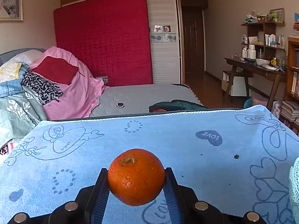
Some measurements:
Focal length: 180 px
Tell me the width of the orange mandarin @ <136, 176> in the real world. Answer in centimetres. approx. 3.6 cm
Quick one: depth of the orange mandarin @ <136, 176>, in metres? approx. 0.101 m
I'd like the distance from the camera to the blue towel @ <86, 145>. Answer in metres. approx. 0.412 m
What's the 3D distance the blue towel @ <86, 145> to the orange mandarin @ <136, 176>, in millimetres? approx. 334 mm
